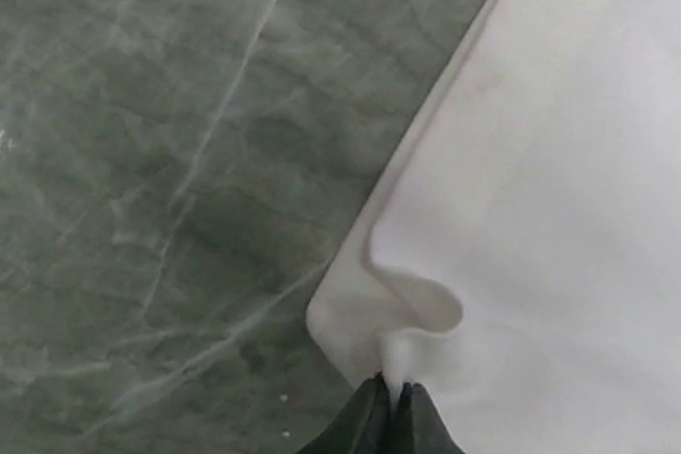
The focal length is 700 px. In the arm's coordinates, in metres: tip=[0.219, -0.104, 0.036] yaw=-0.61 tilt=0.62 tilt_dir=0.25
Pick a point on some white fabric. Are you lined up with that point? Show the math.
White fabric: pixel (653, 245)
Where the gripper would land if lowered straight down: (351, 342)
Gap right in the image ≈ 0.090 m
Gap up in the image ≈ 0.014 m
Image right, in the arm's axes = (cos(yaw), sin(yaw)) = (cos(-0.61), sin(-0.61)) = (0.820, -0.573)
Image up, in the arm's axes = (-sin(yaw), cos(yaw)) = (0.573, 0.820)
Move = gap right × image right + gap up × image up = 0.090 × (0.820, -0.573) + 0.014 × (0.573, 0.820) = (0.082, -0.040) m
New position = tip + move = (0.219, -0.104) + (0.082, -0.040) = (0.301, -0.144) m
Distance to move = √(0.082² + (-0.040)²) = 0.091 m
Lined up (within 0.02 m)? 0.091 ≥ 0.02, so no
